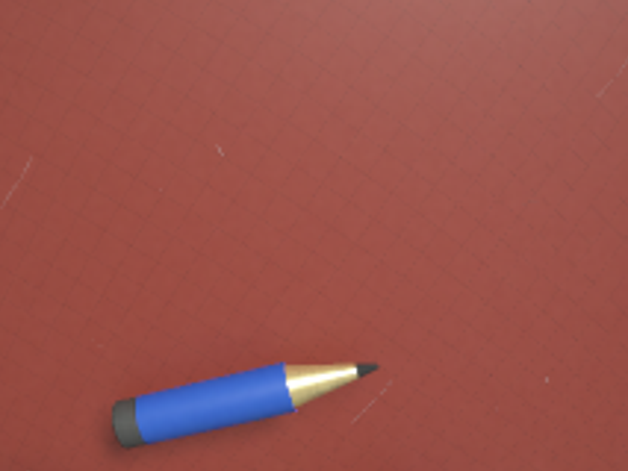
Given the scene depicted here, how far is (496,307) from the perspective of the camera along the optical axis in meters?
0.230

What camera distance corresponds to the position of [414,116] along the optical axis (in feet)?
0.696

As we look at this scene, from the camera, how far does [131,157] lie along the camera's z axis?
20.6 centimetres

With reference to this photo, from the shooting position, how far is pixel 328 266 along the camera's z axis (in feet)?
0.726

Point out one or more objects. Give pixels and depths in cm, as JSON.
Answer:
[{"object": "marker", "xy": [225, 401], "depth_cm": 21.0}]

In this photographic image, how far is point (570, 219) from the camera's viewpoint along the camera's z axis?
22.5 centimetres

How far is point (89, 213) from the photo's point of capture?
20.9 centimetres

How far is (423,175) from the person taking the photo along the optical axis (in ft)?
0.712

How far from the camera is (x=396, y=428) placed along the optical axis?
0.238 meters
